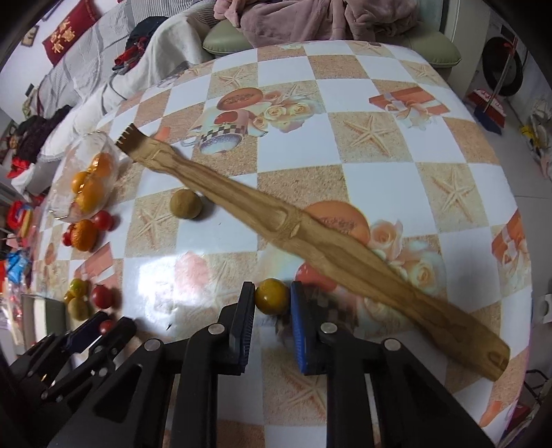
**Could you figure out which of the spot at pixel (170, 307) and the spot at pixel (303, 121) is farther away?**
The spot at pixel (303, 121).

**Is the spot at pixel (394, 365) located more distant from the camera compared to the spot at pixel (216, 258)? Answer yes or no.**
No.

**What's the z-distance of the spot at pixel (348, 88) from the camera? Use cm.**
17.5 cm.

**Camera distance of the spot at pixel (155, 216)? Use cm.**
17.2 cm.

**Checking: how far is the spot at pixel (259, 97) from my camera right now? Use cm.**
19.4 cm.

